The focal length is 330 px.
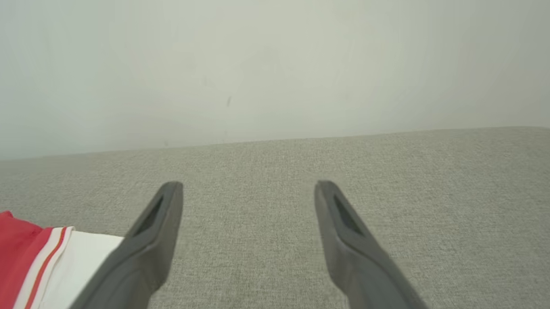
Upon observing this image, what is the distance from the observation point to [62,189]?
0.310m

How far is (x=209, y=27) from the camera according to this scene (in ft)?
1.472

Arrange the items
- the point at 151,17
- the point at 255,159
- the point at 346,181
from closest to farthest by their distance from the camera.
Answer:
the point at 346,181 → the point at 255,159 → the point at 151,17

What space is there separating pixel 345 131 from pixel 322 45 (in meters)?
0.139

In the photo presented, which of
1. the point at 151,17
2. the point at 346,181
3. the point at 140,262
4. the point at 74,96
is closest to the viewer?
the point at 140,262

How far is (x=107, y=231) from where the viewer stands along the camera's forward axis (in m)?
0.249

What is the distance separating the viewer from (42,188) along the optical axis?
12.32 inches

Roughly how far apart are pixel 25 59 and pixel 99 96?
0.390 ft

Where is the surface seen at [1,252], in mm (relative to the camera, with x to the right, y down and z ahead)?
(-182, 66, 206)

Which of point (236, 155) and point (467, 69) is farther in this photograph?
point (467, 69)

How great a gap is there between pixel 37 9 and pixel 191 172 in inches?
13.88

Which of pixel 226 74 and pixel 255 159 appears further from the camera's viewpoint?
pixel 226 74

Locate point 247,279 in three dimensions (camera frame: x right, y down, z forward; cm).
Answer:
(-1.7, 7.8, 20.6)

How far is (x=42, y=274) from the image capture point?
0.664 feet

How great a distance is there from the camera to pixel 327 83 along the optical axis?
0.486m

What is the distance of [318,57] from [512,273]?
1.138ft

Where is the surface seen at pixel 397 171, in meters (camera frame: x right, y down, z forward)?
(0.109, 0.015, 0.301)

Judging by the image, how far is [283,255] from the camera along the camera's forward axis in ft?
0.723

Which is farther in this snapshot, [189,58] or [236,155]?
[189,58]

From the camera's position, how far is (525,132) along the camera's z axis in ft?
1.202

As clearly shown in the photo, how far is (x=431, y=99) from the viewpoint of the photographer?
1.618 feet

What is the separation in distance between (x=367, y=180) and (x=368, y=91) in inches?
9.36

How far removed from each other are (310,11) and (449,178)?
0.906 feet
